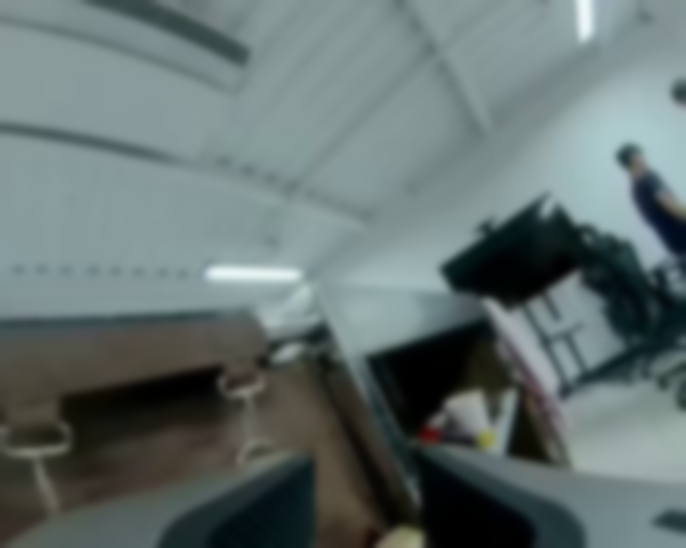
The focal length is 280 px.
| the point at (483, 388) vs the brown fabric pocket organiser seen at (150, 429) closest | The brown fabric pocket organiser seen at (150, 429). |
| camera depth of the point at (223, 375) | 5.7 inches. |
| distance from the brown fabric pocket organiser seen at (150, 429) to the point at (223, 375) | 1.9 inches. |
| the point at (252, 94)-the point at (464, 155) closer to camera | The point at (252, 94). |
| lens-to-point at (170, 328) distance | 5.4 inches. |
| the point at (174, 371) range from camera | 4.9 inches. |
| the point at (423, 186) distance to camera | 138.0 inches. |
